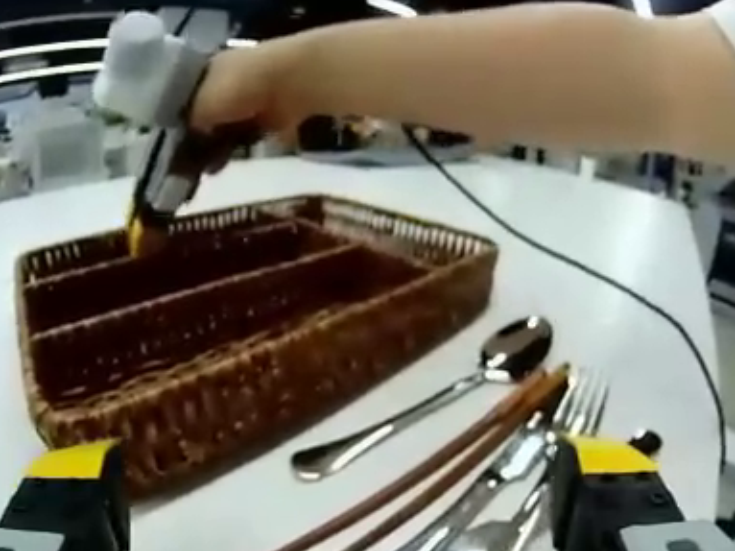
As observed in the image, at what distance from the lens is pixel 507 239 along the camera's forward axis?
0.544m

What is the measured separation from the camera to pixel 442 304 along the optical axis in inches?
11.21

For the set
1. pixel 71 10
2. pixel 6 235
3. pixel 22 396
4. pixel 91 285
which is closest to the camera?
pixel 22 396

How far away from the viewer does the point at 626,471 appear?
0.080m

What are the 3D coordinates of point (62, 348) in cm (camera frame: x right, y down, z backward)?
(-16.5, 4.1, -17.5)

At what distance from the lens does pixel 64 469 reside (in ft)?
0.242

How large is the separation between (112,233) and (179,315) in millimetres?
137

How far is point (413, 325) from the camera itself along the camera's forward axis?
10.36 inches

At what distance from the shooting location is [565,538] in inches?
3.06

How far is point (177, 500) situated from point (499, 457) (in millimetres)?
155

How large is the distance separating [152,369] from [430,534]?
18.1 centimetres

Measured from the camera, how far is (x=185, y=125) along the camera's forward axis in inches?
9.44

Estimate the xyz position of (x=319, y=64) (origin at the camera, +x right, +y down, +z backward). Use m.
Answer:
(-0.026, -0.124, -0.216)

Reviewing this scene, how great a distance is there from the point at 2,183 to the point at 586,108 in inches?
94.36

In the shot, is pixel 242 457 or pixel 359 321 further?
pixel 359 321

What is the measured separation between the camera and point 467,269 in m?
0.299

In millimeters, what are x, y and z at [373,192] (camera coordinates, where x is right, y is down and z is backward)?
(13, -157, -768)

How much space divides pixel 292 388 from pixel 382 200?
54.3 centimetres

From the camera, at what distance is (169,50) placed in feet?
0.644

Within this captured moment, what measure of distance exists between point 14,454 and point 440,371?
10.24 inches

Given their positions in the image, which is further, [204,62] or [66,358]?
[204,62]

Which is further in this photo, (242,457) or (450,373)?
(450,373)

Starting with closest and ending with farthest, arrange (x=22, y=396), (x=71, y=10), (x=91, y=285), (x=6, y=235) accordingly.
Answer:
(x=22, y=396) < (x=91, y=285) < (x=6, y=235) < (x=71, y=10)
